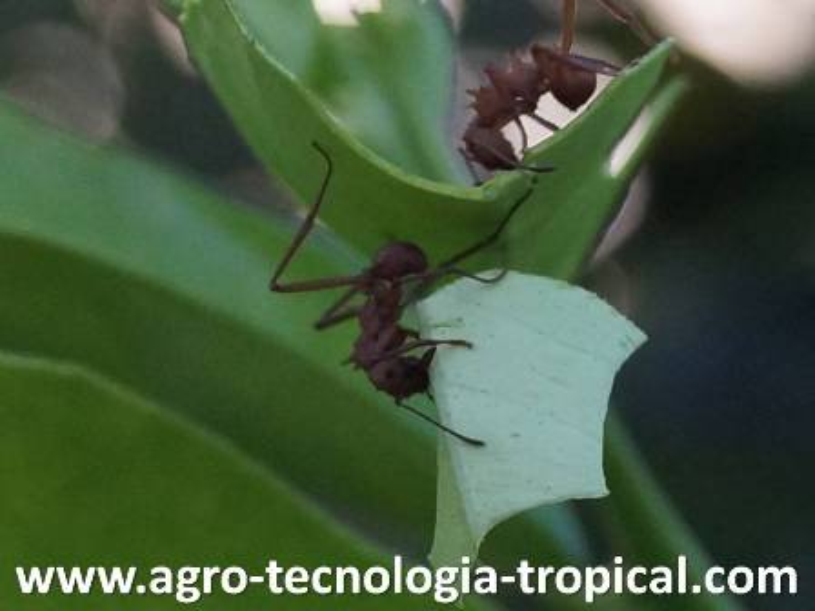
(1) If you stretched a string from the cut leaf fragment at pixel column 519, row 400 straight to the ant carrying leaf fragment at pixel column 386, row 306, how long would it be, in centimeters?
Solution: roughly 1.8 cm
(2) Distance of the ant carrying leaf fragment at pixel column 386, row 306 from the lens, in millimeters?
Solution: roughly 144 mm
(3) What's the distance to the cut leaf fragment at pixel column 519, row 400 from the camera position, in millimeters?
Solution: roughly 127 mm
